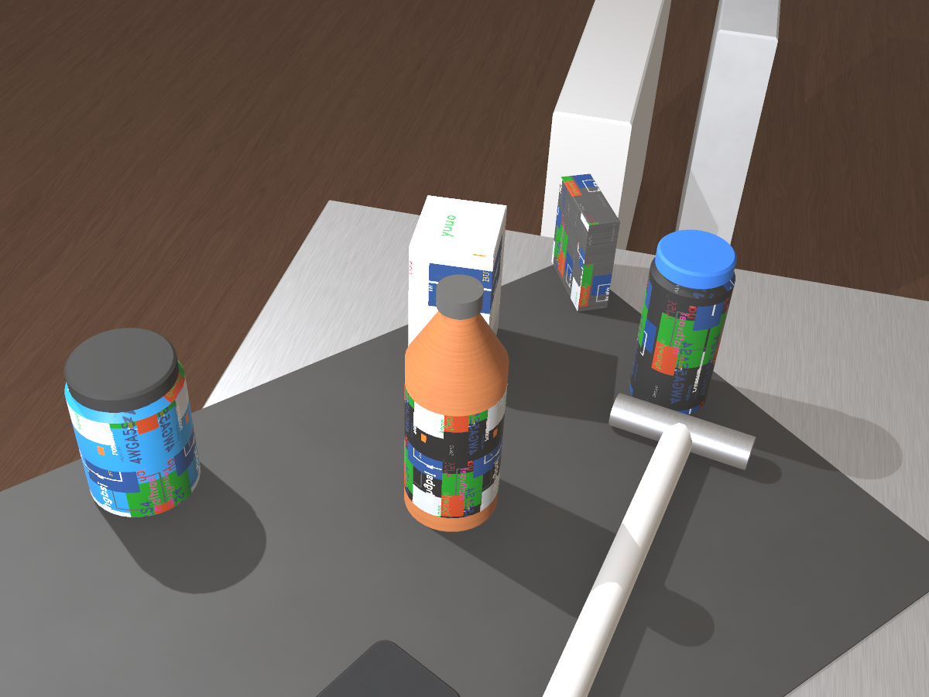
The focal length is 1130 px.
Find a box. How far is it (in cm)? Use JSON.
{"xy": [584, 242], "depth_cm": 96.5}
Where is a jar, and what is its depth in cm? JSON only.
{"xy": [132, 421], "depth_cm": 74.5}
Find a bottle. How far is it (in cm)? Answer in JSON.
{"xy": [454, 411], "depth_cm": 73.4}
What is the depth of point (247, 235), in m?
2.584
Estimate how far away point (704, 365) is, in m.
0.875
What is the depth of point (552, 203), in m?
1.868
